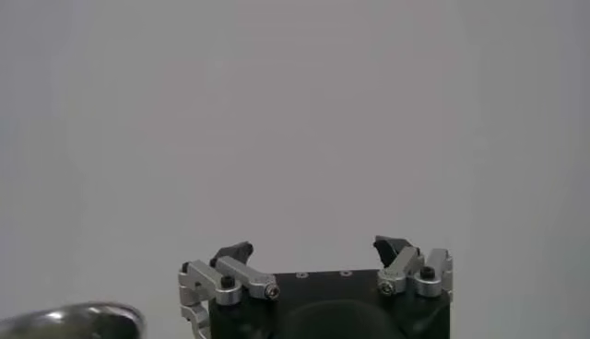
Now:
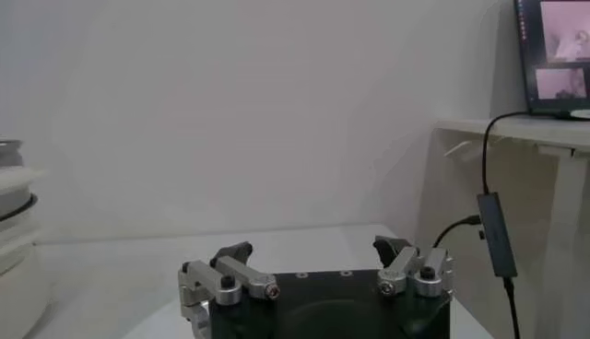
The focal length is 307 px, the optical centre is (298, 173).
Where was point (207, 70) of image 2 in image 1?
[328, 180]
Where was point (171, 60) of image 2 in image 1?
[286, 172]
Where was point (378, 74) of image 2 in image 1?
[565, 162]
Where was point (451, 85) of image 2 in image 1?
out of view
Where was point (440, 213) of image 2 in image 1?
out of view
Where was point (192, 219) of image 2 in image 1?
out of view
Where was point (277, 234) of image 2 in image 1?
out of view
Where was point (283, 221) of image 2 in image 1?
out of view
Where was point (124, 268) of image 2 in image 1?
out of view
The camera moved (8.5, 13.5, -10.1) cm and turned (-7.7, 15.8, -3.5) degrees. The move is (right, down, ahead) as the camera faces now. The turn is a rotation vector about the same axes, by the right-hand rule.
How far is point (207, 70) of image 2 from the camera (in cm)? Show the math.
In image 1: (328, 180)
Lens distortion: small
Corrected for the turn = (328, 180) rotated by (7.7, -15.8, 3.5) degrees = (243, 137)
Parallax in y = 137 - 70 = 67 px
Pixels from centre = 137 - 173 = -36 px
Depth = (focal length * move down - pixels from centre * move ahead) / parallax = (307 * 13.5 - (-36) * (-10.1)) / 67 = (4144.5 - 363.6) / 67 = 3780.9 / 67 = 56.4 cm
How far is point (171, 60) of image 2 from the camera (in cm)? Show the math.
In image 1: (286, 172)
Lens distortion: small
Corrected for the turn = (286, 172) rotated by (7.7, -15.8, 3.5) degrees = (199, 126)
Parallax in y = 126 - 60 = 66 px
Pixels from centre = 126 - 173 = -47 px
Depth = (focal length * move down - pixels from centre * move ahead) / parallax = (307 * 13.5 - (-47) * (-10.1)) / 66 = (4144.5 - 474.7) / 66 = 3669.8 / 66 = 55.6 cm
